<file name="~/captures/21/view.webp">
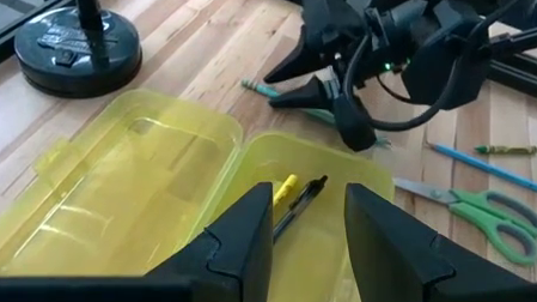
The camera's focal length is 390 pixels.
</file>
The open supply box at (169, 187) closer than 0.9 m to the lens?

yes

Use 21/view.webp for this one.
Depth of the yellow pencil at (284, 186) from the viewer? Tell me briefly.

0.373 m.

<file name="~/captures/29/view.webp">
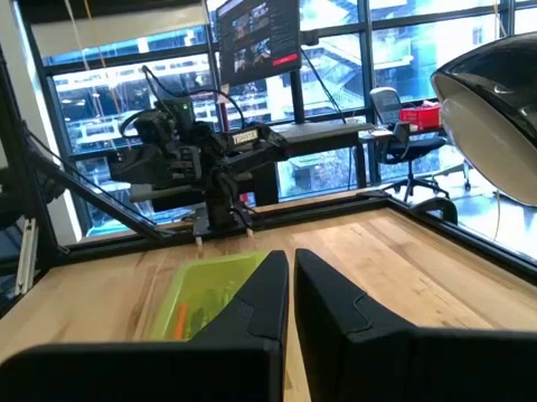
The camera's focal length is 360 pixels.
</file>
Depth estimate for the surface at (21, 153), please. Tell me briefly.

About 0.614 m.

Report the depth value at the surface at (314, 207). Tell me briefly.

It's roughly 0.845 m from the lens.

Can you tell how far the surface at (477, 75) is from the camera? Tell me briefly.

0.255 m, roughly.

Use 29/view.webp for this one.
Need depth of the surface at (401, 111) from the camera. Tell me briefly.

Its depth is about 3.486 m.

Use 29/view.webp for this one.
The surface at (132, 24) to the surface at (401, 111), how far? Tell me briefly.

The distance is about 2.529 m.

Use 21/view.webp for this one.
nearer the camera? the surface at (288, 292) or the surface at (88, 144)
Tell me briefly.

The surface at (288, 292) is closer.

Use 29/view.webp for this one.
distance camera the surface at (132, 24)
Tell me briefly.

Roughly 2.994 m from the viewpoint.

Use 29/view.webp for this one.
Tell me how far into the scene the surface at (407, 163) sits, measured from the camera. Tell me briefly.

Around 3.541 m.

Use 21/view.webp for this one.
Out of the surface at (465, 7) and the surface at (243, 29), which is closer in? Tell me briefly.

The surface at (465, 7), I think.

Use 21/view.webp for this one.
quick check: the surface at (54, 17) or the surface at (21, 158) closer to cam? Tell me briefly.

It looks like the surface at (21, 158) is nearer.

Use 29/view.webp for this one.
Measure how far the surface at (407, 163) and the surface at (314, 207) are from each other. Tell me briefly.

That's roughly 2.982 m.

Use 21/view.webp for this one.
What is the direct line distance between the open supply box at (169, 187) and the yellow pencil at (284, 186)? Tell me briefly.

I get 0.107 m.

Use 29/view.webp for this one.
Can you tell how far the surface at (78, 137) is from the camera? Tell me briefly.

3.149 m or so.

